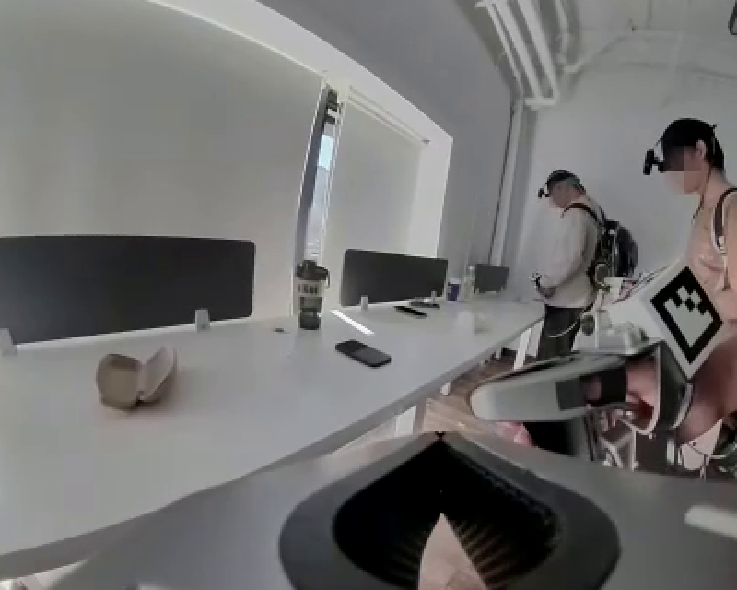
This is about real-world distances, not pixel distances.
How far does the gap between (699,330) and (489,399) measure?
0.162 meters

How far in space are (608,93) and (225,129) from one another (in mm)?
3636

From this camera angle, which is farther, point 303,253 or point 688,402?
point 303,253

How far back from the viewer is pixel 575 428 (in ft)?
0.540

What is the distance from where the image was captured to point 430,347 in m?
0.824

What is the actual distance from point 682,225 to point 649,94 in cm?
156.1

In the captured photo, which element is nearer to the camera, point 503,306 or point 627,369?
point 627,369

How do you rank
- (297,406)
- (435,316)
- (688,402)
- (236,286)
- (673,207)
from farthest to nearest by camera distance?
(673,207) > (435,316) > (236,286) > (297,406) > (688,402)

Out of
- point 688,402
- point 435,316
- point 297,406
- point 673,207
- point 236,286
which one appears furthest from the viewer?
point 673,207

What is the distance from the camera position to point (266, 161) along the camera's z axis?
103.7cm

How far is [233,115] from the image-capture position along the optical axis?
90.1cm

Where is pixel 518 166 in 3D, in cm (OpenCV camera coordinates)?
(153.8, -141.9, 253.6)

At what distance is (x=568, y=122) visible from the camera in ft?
7.463

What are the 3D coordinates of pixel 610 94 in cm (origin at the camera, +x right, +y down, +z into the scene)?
(248.4, -232.0, 191.9)

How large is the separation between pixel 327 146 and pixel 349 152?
124 mm

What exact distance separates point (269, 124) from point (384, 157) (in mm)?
701

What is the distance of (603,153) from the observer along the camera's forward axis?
2.059m

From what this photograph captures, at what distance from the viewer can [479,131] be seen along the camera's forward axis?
1.927 metres

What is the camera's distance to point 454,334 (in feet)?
3.226

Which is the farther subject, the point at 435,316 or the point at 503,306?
the point at 503,306

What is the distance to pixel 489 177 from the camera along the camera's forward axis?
86.61 inches

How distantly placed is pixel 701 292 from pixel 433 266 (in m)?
1.456

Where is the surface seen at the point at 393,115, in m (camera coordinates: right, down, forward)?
(0.094, -1.017, 1.437)
